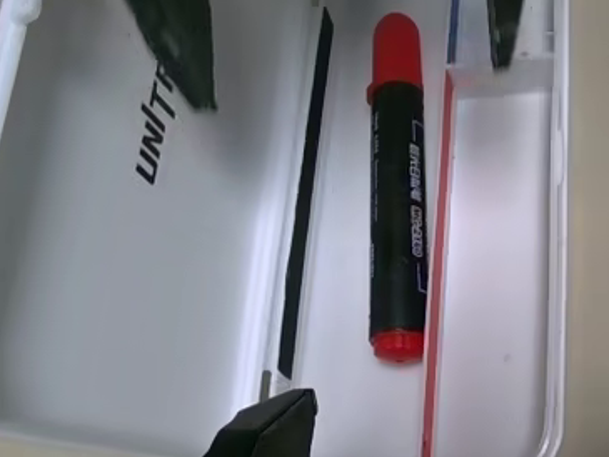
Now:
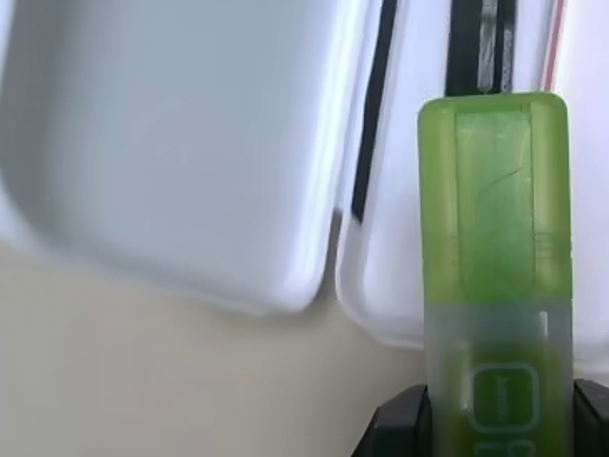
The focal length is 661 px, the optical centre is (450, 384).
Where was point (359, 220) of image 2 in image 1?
[288, 377]
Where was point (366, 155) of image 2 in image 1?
[290, 322]
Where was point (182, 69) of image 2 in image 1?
[121, 270]
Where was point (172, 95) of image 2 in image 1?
[112, 292]
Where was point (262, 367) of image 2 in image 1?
out of view
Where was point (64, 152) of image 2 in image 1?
[15, 347]
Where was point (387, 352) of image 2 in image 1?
out of view
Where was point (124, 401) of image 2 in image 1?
out of view
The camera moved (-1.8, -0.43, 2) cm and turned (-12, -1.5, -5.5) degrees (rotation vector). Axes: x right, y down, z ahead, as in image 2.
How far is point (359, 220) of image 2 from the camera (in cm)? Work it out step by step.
In image 1: (288, 377)
Lens distortion: small
With the camera's turn undone = (288, 377) rotated by (12, 1.5, 5.5) degrees = (310, 222)
Parallax in x = 310 - 359 = -49 px
Pixels from centre = 310 - 450 = -140 px
Depth = (focal length * move right - pixels from centre * move ahead) / parallax = (661 * (-1.8) - (-140) * 2) / (-49) = (-1189.8 - (-280)) / (-49) = -909.8 / (-49) = 18.6 cm
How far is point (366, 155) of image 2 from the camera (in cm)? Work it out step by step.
In image 1: (290, 322)
Lens distortion: small
With the camera's turn undone = (290, 322) rotated by (12, 1.5, 5.5) degrees = (315, 163)
Parallax in x = 315 - 366 = -51 px
Pixels from centre = 315 - 450 = -135 px
Depth = (focal length * move right - pixels from centre * move ahead) / parallax = (661 * (-1.8) - (-135) * 2) / (-51) = (-1189.8 - (-270)) / (-51) = -919.8 / (-51) = 18.0 cm
